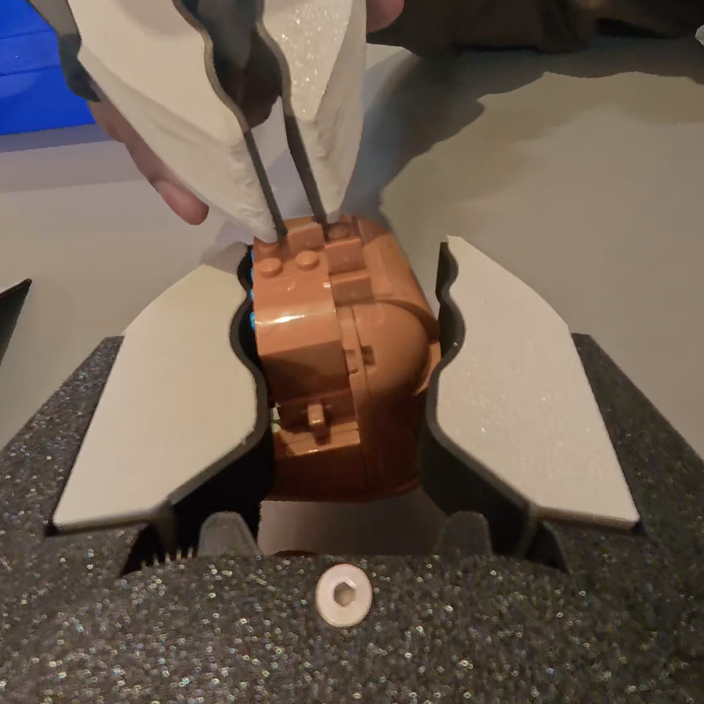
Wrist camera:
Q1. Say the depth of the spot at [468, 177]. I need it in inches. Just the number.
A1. 10.0

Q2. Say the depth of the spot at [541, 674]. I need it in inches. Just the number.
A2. 2.0

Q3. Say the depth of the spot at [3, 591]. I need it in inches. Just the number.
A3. 2.3

